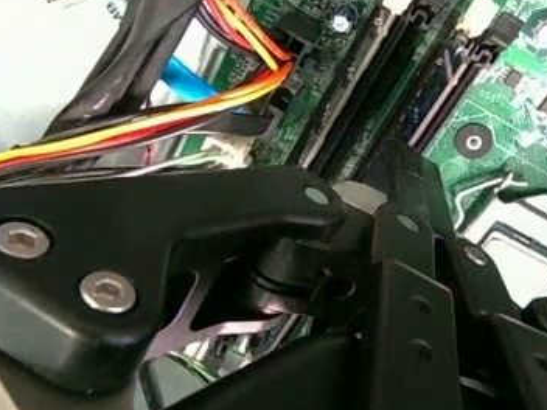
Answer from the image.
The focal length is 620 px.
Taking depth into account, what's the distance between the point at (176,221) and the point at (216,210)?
About 0.9 centimeters
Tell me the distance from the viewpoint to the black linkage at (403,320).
About 8.7 centimeters
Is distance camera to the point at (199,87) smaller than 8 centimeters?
No
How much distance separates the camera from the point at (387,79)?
About 17.9 centimeters
